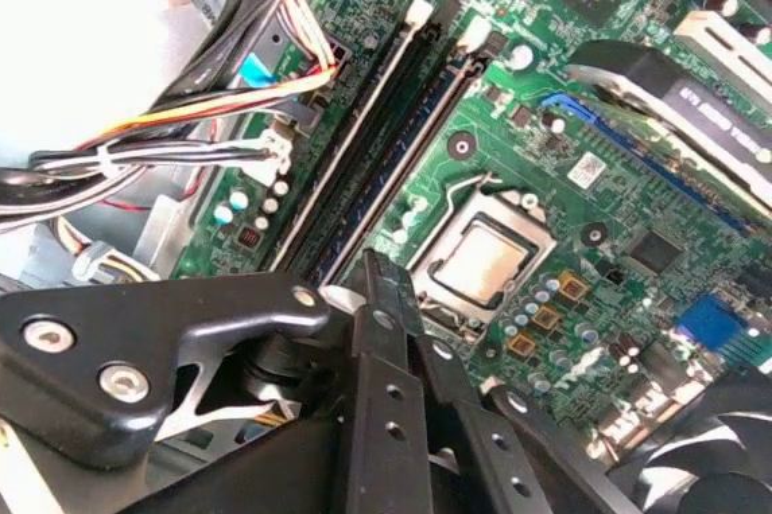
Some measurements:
Q: Does the processor socket at (489,245) stretch wider than 30mm? True or false?
A: True
